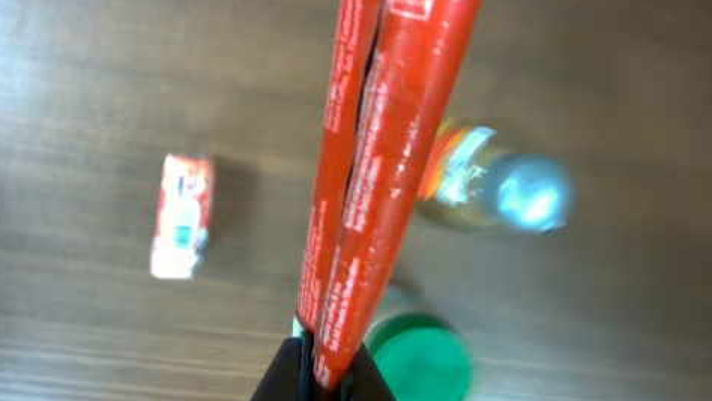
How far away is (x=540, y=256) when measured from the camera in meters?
0.39

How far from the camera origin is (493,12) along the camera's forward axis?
35.2 centimetres

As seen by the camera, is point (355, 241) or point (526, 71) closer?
point (355, 241)

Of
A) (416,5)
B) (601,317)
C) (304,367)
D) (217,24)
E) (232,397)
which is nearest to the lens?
(416,5)

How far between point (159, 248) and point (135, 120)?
0.10m

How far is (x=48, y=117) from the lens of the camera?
30.9 cm

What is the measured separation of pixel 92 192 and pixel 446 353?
0.25 m

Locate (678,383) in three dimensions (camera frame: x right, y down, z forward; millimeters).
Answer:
(267, 152, 426)

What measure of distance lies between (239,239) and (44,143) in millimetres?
146

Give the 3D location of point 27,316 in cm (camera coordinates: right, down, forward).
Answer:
(-22.9, 8.1, 32.6)

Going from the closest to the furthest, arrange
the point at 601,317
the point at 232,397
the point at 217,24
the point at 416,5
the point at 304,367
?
the point at 416,5
the point at 304,367
the point at 217,24
the point at 232,397
the point at 601,317

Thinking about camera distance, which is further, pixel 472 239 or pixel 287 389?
pixel 472 239

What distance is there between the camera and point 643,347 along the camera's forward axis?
1.362 ft

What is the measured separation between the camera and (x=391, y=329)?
0.965 ft

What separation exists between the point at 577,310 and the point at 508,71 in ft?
0.64

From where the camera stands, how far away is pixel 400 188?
0.215ft

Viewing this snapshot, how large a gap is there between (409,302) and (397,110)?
32.7 cm

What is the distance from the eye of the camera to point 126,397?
0.35m

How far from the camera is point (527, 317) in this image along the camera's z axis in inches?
15.47

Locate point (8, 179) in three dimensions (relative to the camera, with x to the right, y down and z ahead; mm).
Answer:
(-234, -14, 310)

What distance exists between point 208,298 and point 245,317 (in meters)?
0.03

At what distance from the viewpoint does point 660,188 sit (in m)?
0.40

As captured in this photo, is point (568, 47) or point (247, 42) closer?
point (247, 42)
